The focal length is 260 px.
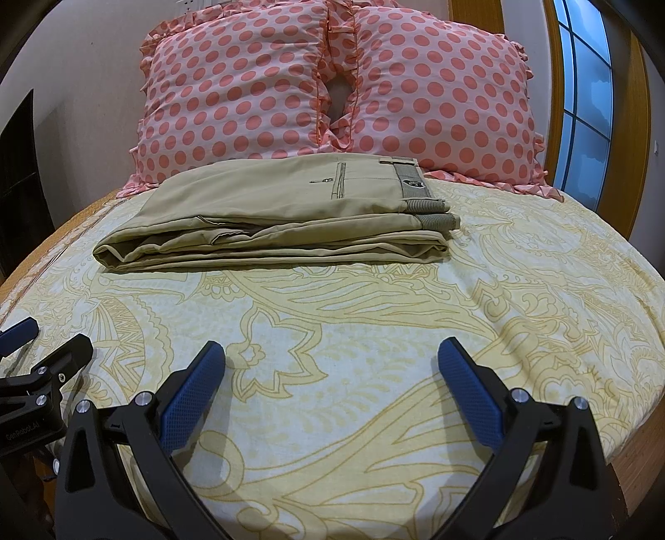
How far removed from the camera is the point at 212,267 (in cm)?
17.6

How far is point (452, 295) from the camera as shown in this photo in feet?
0.481

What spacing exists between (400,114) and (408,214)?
0.854 ft

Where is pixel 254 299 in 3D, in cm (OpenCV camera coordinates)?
(-4.6, 1.6, 14.9)

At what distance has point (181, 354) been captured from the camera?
11.3cm

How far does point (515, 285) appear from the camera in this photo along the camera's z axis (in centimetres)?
14.9

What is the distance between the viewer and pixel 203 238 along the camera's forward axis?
16.9 cm

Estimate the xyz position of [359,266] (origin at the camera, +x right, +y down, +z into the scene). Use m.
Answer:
(0.019, -0.004, 0.174)

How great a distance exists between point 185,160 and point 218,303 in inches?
15.08

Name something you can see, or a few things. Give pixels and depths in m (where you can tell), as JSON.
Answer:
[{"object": "waistband", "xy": [416, 195]}, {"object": "khaki pants", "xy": [274, 216], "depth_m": 0.175}, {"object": "yellow patterned bedsheet", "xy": [374, 332], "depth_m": 0.127}]

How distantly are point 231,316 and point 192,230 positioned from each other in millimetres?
84

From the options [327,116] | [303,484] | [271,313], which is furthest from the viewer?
[327,116]

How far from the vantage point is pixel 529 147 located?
31.7 centimetres

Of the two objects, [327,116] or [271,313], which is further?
[327,116]

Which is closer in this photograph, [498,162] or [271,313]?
[271,313]

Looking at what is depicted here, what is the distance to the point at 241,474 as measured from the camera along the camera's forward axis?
6.8 centimetres

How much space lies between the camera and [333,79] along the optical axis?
406mm

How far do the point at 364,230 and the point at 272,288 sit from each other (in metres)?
0.073
